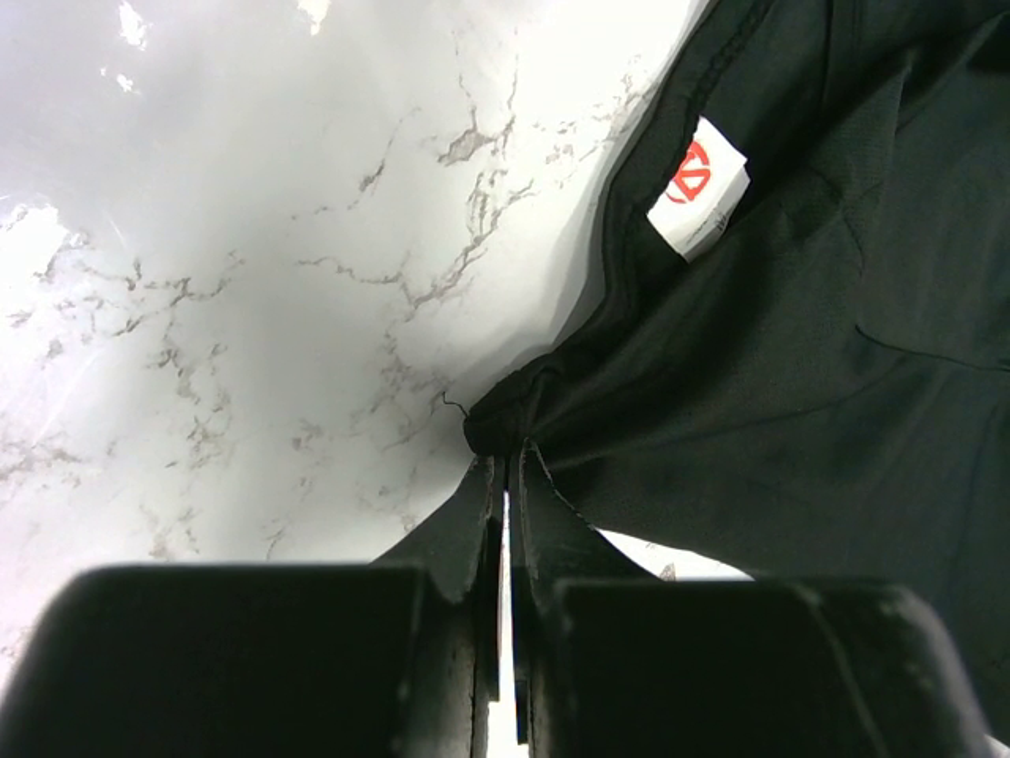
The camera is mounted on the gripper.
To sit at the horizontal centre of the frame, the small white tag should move left.
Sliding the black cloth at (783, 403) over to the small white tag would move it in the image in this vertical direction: up.
